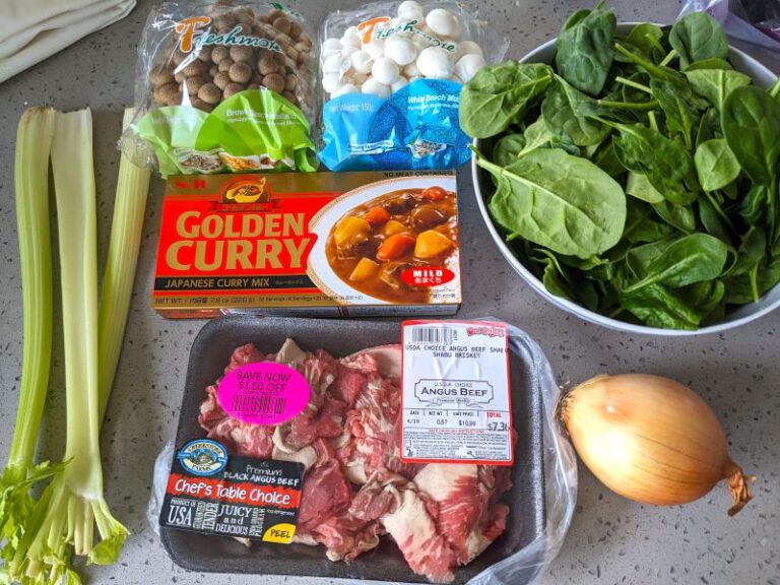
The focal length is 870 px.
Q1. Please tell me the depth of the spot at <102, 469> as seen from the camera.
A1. Looks like 50.8 cm.

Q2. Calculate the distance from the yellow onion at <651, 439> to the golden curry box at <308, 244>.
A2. They're about 22.4 cm apart.

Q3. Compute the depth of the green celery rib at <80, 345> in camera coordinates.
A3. It's about 52.6 cm away.

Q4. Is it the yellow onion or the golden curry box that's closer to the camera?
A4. Closer: the yellow onion

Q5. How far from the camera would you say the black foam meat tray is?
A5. About 47.3 cm.

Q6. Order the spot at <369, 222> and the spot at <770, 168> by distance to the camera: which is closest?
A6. The spot at <770, 168> is nearer.

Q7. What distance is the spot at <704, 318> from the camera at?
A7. Depth: 46.1 cm.

